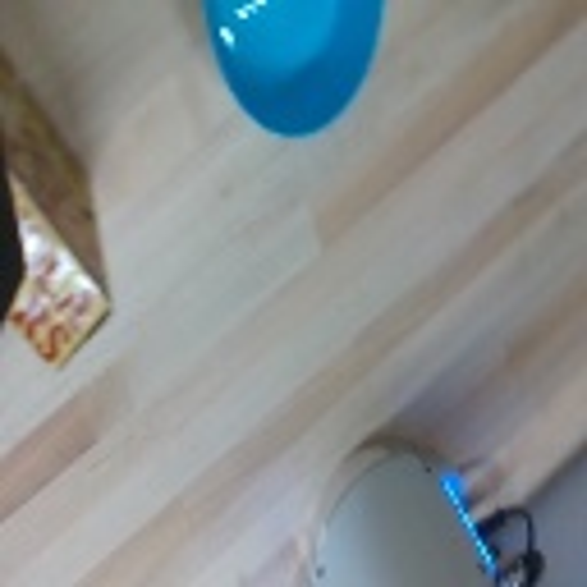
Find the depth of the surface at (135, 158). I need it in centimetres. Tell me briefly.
The surface at (135, 158) sits 36.6 centimetres from the camera.
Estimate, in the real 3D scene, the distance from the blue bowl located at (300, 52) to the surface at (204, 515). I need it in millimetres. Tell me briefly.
Going straight from the blue bowl located at (300, 52) to the surface at (204, 515) covers 287 millimetres.
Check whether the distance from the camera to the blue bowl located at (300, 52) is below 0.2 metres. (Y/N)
N
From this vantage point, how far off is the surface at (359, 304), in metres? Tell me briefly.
The surface at (359, 304) sits 0.464 metres from the camera.
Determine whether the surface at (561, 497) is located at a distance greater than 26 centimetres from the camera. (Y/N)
Y
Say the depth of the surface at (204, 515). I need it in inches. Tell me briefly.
From the lens, the surface at (204, 515) is about 18.6 inches away.
